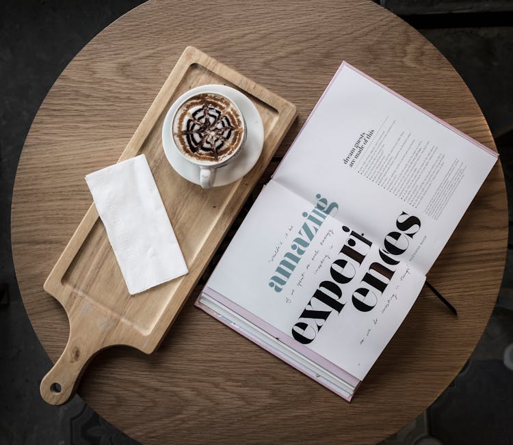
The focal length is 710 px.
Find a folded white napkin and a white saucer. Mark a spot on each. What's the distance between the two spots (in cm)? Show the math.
Folded white napkin: at (136, 224), depth ~ 106.0 cm
White saucer: at (237, 163), depth ~ 103.5 cm
Difference across the image ~ 17.6 cm
Depth difference = 106.0 - 103.5 = 2.5 cm
Straight-line distance = sqrt(difference across the image**2 + depth difference**2) = sqrt(17.6**2 + 2.5**2) = 17.8 cm
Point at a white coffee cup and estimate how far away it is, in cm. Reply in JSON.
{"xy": [208, 132], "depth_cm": 99.1}
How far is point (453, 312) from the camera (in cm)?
106.2
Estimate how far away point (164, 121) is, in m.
1.044
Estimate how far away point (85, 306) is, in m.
1.052
